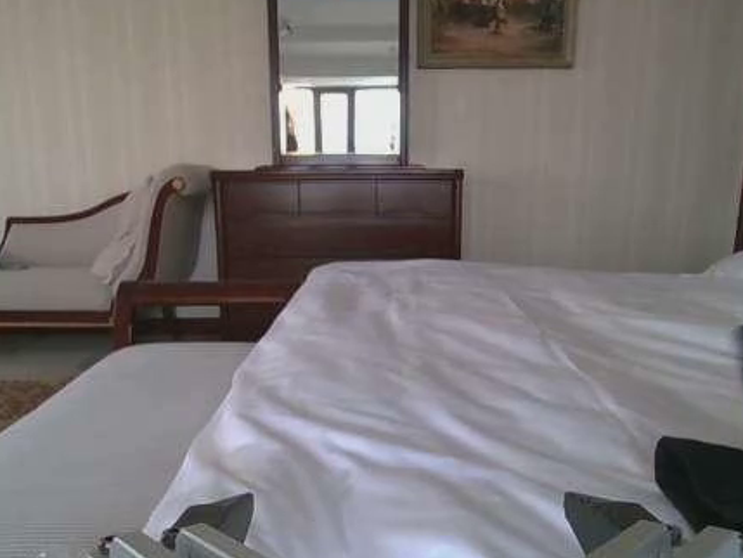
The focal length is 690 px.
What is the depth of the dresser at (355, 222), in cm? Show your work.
True size ≈ 114.1 cm
Opposite edges: (216, 225), (460, 220)
Size in pixels = sqrt((460 - 216)^2 + (225 - 220)^2) = 244 px
Distance from the camera = focal length * true size / size in pixels = 690 * 114.1 / 244 = 322.7 cm
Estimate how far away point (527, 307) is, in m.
1.170
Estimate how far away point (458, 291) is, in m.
1.317
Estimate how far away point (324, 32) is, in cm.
338.0
